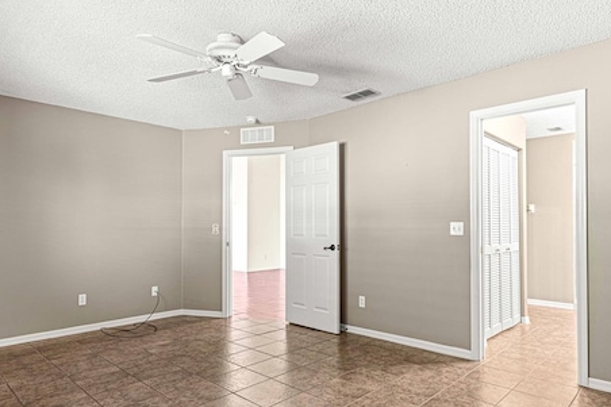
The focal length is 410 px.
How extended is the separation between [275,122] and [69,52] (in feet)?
7.97

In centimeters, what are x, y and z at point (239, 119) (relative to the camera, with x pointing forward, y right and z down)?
(509, -79, -101)

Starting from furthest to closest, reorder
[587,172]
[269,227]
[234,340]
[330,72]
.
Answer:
[269,227] > [234,340] > [330,72] > [587,172]

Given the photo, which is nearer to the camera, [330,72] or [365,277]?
[330,72]

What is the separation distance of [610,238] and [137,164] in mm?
4888

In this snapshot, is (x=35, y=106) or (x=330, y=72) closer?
(x=330, y=72)

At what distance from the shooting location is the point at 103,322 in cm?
476

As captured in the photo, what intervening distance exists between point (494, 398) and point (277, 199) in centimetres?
893

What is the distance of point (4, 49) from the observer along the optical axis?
3.17m

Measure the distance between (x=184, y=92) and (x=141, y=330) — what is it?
8.77 ft

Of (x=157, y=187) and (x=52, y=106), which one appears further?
(x=157, y=187)

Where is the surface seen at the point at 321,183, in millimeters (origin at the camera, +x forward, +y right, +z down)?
(4672, 179, -220)

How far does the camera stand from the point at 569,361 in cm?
341

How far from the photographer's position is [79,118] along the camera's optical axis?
4727mm

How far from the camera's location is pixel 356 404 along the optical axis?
2.61m

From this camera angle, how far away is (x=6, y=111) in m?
4.23

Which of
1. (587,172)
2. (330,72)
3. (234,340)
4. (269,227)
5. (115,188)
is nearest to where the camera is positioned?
(587,172)

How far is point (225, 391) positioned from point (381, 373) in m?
1.22

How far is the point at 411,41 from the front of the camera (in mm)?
2973

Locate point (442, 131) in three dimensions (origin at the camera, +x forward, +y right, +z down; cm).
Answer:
(382, 127, -66)

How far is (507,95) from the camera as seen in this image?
11.2ft

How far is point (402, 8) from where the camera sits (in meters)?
2.54

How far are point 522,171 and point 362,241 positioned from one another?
2.27 meters
